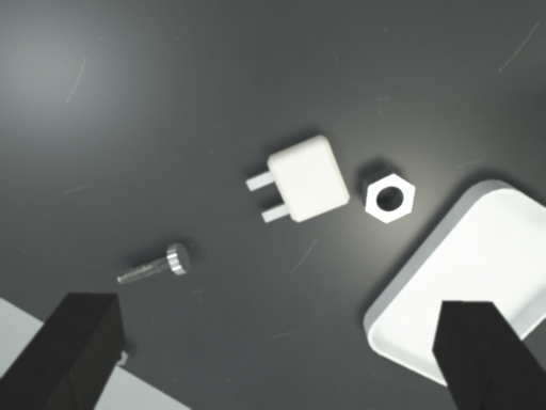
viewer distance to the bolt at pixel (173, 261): 24.8 centimeters.
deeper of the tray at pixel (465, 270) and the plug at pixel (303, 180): The tray.
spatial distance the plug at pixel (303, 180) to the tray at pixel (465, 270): 12.6 centimeters.
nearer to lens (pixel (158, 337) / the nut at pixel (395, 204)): The nut at pixel (395, 204).
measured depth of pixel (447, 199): 25.3 centimeters.
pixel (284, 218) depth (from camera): 25.8 centimeters.
